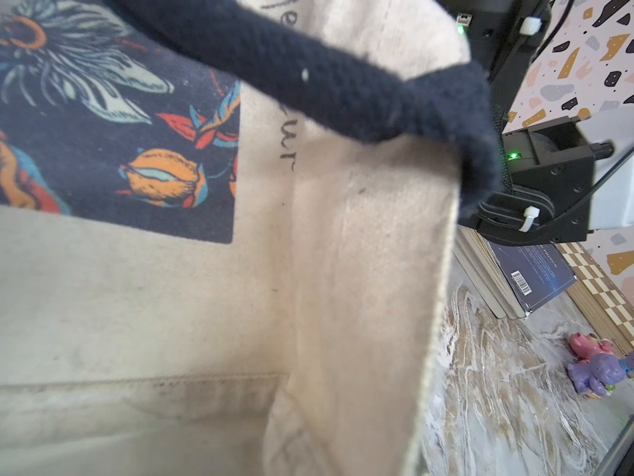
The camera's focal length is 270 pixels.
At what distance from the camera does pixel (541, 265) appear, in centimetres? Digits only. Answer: 40.1
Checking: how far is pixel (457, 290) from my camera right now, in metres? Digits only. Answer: 0.350
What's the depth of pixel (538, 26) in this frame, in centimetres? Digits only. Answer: 12.9
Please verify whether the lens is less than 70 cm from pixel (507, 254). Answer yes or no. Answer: Yes
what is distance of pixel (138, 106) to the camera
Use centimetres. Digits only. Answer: 11.8
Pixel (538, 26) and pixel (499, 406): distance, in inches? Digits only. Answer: 12.3
